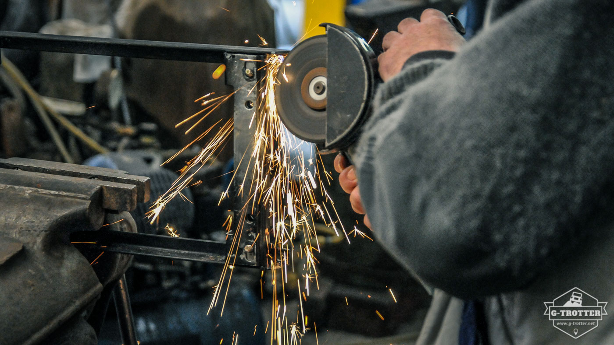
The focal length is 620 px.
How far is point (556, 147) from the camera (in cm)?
43.7
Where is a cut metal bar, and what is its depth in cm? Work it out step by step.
Location: (156, 245)
Edges: (72, 236), (226, 253)
Span in pixels = sqrt((226 - 72)^2 + (253 - 236)^2) = 155 px
Physical span: about 19.5 cm
Depth = focal length * physical span / span in pixels = 620 * 19.5 / 155 = 78.0 cm
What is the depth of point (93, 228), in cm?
75.5
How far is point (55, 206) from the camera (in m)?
0.727
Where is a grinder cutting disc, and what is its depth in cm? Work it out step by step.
Location: (305, 90)
Edges: (303, 139), (308, 38)
Span in pixels = sqrt((308 - 303)^2 + (139 - 38)^2) = 101 px
Physical span: about 11.4 cm
Depth = focal length * physical span / span in pixels = 620 * 11.4 / 101 = 70.0 cm
